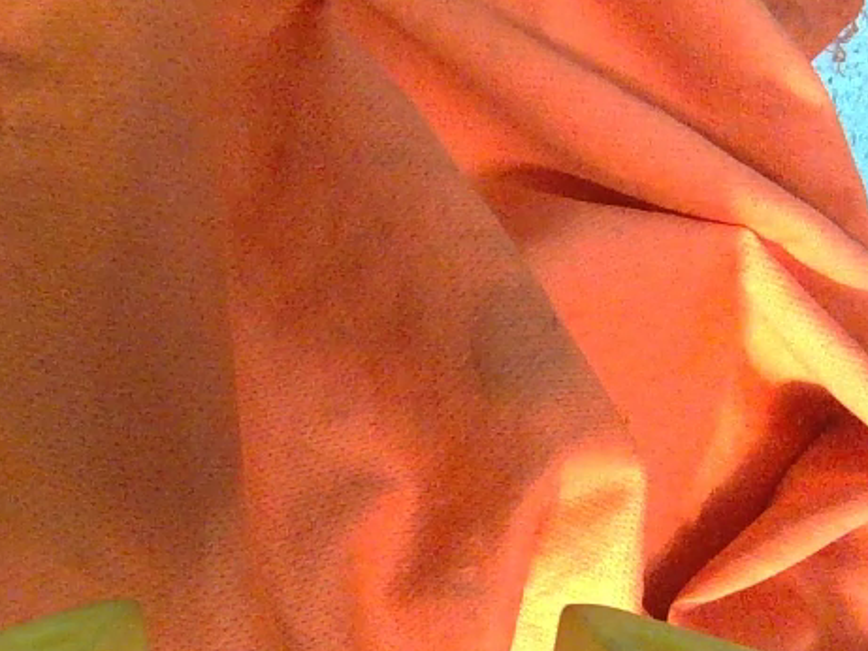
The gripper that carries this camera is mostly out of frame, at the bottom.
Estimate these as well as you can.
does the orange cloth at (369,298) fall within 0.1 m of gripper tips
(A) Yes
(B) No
(A) Yes

